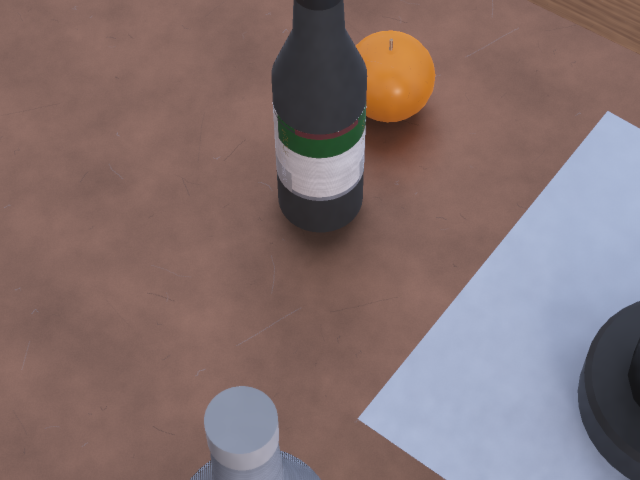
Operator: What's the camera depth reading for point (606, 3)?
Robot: 83.5 inches
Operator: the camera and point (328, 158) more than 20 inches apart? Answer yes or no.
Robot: Yes
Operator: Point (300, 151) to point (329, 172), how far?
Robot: 1.1 inches
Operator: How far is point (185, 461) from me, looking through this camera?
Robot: 34.3 inches
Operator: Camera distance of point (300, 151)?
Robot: 34.8 inches
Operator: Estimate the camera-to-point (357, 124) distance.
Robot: 34.5 inches
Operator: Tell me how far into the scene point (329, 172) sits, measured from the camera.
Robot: 35.5 inches
